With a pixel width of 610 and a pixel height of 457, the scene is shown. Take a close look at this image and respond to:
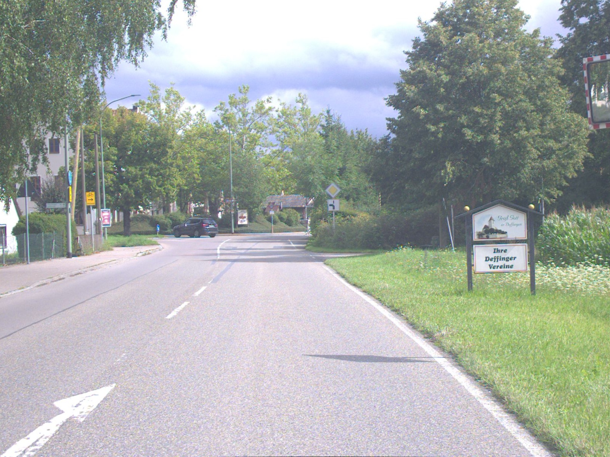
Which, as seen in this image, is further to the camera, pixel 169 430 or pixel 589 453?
pixel 169 430

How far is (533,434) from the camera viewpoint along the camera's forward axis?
8736 mm

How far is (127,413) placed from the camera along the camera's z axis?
31.8 feet

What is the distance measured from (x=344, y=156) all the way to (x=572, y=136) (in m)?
25.0

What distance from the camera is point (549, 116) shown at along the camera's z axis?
4769 cm

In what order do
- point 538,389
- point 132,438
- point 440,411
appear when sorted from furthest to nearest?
1. point 538,389
2. point 440,411
3. point 132,438

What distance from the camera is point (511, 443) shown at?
8.50 meters

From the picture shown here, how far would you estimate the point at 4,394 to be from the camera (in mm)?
10779

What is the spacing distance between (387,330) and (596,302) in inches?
191

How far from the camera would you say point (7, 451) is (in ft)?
26.8

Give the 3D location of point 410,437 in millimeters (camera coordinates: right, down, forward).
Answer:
(707, 1386, 8709)

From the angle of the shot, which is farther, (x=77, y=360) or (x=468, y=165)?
(x=468, y=165)

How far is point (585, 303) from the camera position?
68.5 feet

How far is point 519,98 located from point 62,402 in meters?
39.4

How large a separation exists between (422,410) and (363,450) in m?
1.68

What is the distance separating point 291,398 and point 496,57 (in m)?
40.4

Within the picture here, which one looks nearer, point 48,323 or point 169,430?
point 169,430

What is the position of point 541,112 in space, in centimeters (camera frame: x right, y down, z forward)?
(871, -427, 4810)

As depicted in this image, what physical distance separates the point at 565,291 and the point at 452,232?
26779 mm

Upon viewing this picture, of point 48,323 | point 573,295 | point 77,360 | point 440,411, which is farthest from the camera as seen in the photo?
point 573,295

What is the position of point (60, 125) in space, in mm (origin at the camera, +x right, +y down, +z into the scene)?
(-6546, -2742, 35077)

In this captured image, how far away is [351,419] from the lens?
9.36 meters

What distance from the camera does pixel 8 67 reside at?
24.2m
